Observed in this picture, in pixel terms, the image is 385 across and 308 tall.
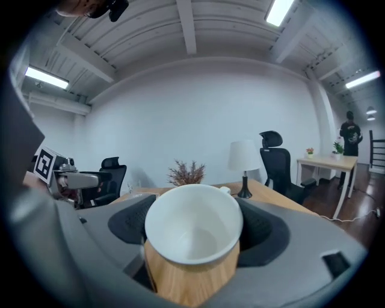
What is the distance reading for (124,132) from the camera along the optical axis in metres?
1.379

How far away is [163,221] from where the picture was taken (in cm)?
7.0

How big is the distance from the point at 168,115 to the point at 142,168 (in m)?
0.926

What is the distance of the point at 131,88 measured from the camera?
4.374 feet

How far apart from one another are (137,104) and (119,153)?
36.94 inches

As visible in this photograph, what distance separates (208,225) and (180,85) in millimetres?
1632

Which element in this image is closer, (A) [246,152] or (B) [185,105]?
(A) [246,152]

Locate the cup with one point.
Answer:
(194,240)

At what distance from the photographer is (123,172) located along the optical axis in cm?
102.8

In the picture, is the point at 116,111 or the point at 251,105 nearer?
the point at 251,105

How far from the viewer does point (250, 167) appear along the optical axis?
436 millimetres

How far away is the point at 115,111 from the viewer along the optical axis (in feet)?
4.579

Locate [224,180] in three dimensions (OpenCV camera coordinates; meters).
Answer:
(0.439, 0.400, 1.223)

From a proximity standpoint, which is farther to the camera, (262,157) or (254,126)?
(254,126)

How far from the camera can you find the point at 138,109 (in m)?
1.329

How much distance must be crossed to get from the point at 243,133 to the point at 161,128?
3.901 feet

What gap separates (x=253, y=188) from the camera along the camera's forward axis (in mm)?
585

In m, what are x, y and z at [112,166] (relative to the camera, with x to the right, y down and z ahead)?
(-1.163, 0.206, 1.051)
